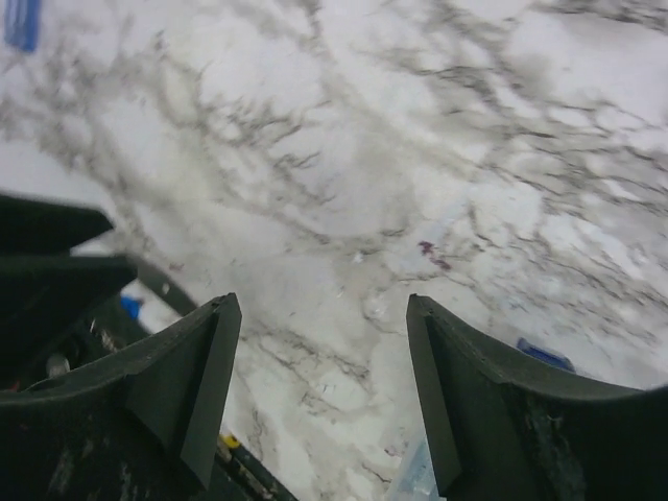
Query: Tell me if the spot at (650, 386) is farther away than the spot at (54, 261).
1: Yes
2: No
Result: 1
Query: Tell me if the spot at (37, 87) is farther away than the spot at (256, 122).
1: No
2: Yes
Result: 2
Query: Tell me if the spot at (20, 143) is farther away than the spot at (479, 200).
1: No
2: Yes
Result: 2
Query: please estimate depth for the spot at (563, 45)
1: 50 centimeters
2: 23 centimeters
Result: 2
